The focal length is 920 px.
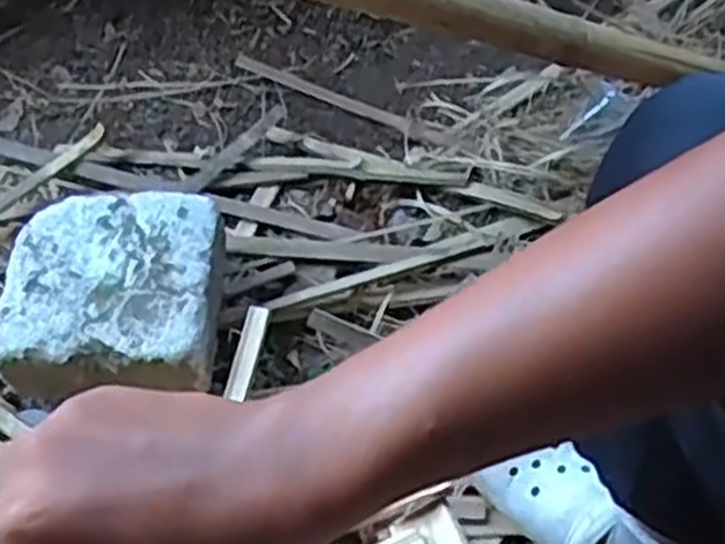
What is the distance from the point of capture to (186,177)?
1066mm

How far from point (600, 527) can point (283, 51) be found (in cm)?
72.7

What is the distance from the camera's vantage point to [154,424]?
328 millimetres

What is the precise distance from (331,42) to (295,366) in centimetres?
47.8

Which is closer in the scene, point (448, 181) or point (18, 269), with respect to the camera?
point (18, 269)

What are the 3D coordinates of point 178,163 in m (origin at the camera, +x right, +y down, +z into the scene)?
(-0.217, -0.128, 1.081)

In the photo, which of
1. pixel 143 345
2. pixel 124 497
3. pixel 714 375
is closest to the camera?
pixel 124 497

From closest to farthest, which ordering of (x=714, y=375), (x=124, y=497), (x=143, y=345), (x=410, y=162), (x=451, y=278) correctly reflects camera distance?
(x=124, y=497), (x=714, y=375), (x=143, y=345), (x=451, y=278), (x=410, y=162)

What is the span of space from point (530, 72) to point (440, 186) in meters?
0.169

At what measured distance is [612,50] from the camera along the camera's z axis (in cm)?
89.4

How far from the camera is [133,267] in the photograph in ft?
2.835

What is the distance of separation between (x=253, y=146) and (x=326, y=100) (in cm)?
12.5

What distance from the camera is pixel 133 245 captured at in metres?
0.879

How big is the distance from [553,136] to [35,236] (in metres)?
0.554

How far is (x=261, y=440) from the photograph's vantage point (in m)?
0.325

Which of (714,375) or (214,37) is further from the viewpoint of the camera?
(214,37)

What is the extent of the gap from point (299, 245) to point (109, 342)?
257mm

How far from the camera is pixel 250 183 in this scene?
105.1 centimetres

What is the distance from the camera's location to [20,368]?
32.62 inches

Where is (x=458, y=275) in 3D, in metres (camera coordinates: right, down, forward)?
(0.099, 0.003, 0.964)

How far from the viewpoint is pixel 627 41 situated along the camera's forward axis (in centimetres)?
89.1

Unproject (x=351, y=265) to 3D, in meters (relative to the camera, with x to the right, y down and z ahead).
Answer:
(-0.011, -0.006, 0.970)
